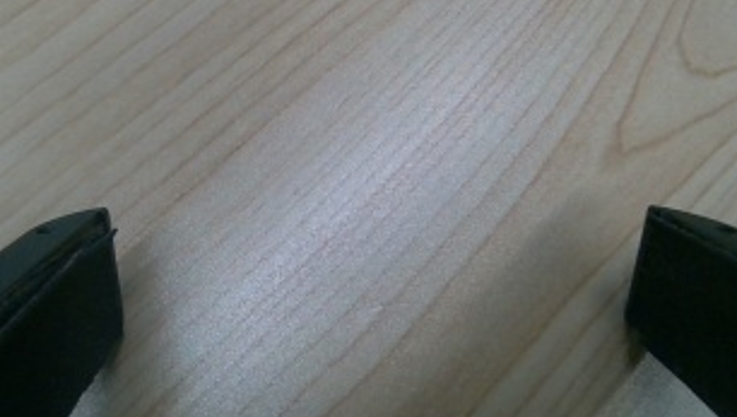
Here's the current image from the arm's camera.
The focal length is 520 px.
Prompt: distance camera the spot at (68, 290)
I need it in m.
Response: 0.067

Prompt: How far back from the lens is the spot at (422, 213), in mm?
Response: 106

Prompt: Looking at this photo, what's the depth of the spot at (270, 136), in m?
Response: 0.108

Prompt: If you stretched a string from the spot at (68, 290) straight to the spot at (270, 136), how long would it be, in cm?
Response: 5.3

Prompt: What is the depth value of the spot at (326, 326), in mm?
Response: 96

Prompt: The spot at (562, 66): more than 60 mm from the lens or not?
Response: Yes.

